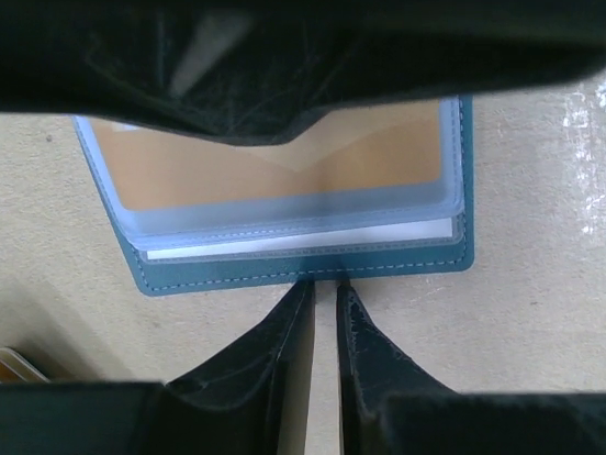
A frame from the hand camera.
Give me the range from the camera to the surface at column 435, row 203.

about 12.7 cm

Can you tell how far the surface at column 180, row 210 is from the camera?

about 13.5 cm

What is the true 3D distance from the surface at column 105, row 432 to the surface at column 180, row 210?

about 10.5 cm

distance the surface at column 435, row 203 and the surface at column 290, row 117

about 6.5 cm

